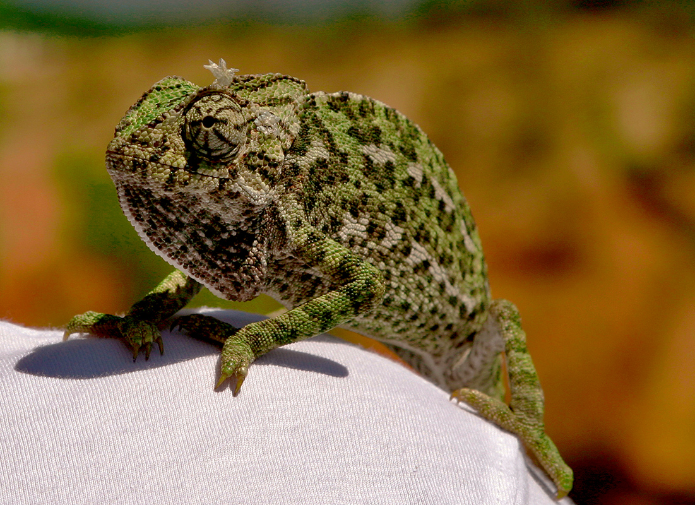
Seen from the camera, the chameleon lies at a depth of 125 mm.
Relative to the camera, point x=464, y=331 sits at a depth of 158 mm.
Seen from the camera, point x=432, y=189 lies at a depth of 145 mm.
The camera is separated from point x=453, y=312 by 152 mm.
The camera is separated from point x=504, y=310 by 156 mm.
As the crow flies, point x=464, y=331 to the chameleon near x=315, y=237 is 48 mm.
